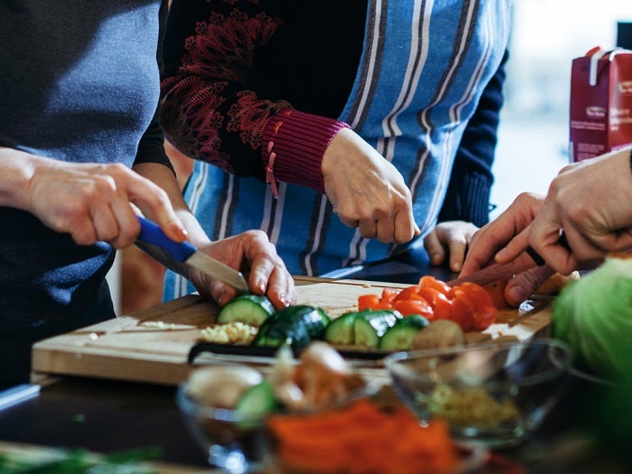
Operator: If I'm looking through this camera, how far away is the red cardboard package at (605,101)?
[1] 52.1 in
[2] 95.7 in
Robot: 2
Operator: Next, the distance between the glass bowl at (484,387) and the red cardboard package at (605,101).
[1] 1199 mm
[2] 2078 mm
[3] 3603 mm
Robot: 1
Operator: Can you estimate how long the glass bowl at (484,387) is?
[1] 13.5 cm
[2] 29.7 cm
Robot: 1
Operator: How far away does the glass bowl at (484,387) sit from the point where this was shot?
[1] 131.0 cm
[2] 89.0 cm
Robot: 1
